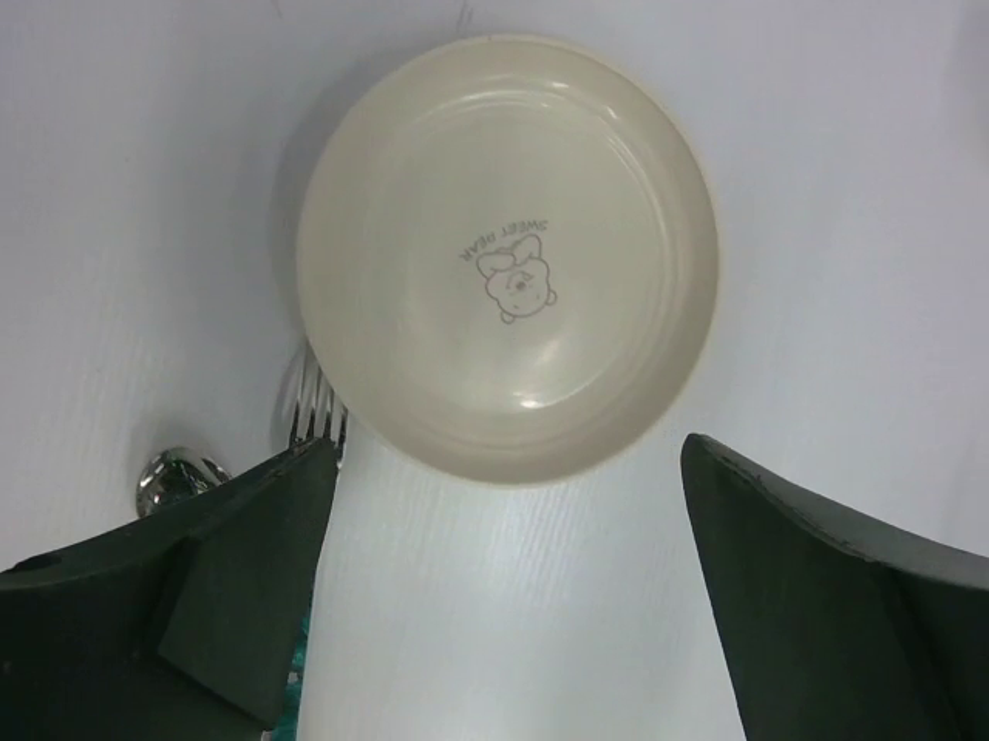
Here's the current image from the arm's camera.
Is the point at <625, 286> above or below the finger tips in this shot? Above.
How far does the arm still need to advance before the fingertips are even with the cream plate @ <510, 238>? About 15.1 centimeters.
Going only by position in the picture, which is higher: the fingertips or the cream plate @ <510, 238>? The cream plate @ <510, 238>.
